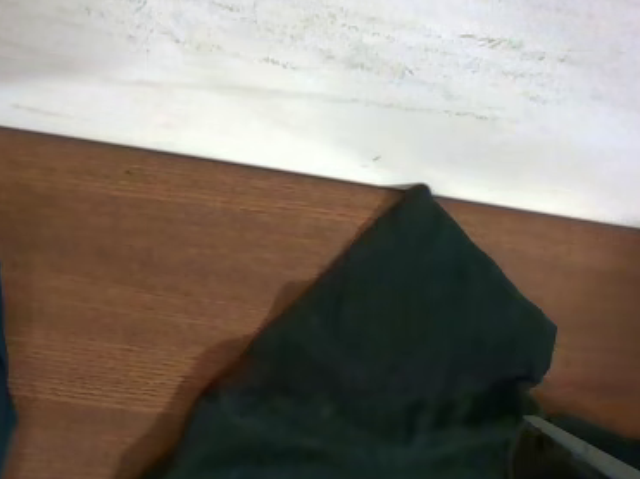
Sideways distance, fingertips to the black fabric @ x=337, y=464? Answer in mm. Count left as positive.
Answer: -53
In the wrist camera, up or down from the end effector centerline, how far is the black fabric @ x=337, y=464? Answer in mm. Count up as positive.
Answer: -167
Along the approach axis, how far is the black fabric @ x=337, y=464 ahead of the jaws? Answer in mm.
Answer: 153
